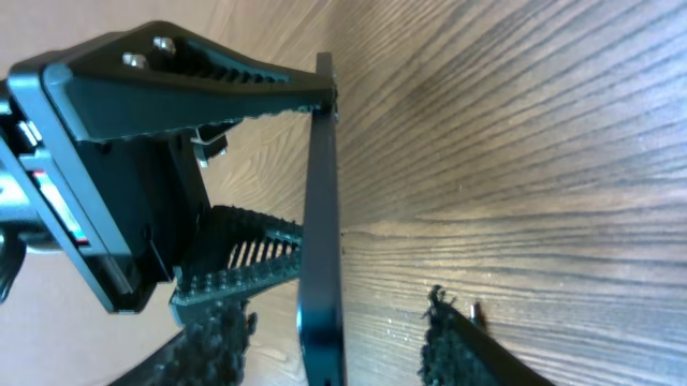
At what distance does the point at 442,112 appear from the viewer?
0.227 metres

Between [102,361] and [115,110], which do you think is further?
[102,361]

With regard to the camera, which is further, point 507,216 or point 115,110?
point 507,216

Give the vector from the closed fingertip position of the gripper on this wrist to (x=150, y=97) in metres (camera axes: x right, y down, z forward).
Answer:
(-0.055, -0.062, 0.005)

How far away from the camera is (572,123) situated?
0.550 ft

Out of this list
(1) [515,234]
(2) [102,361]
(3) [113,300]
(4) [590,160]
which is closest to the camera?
(3) [113,300]

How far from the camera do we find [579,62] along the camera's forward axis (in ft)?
0.533

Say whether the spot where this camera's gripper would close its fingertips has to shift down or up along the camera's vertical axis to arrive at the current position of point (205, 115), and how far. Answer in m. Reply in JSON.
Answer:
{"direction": "up", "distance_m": 0.059}

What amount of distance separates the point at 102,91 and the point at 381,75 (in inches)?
8.19

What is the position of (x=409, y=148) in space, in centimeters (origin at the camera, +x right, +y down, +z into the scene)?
(5.0, -3.1, 25.5)

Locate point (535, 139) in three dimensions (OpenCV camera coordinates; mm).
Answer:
(103, -27, 183)

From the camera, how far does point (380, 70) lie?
0.268 meters

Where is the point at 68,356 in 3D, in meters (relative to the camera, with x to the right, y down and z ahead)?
(-0.544, 0.330, 0.689)

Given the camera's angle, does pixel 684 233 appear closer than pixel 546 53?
Yes

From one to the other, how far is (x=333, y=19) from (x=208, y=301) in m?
0.260

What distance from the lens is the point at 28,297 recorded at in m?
0.658

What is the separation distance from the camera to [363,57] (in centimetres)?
28.2

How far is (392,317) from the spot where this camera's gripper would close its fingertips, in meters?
0.216

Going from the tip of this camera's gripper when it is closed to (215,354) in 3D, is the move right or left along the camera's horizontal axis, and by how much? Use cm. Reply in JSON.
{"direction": "left", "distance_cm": 2.6}

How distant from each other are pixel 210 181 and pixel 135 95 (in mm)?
613

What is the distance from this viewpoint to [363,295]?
32.2 cm

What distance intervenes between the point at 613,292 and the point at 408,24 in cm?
20.0

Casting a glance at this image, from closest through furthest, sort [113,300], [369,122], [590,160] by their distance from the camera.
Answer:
[113,300], [590,160], [369,122]

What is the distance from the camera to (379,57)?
0.268 meters

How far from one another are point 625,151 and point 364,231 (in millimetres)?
196

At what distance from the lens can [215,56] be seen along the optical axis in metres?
0.132

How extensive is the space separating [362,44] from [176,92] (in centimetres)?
21.1
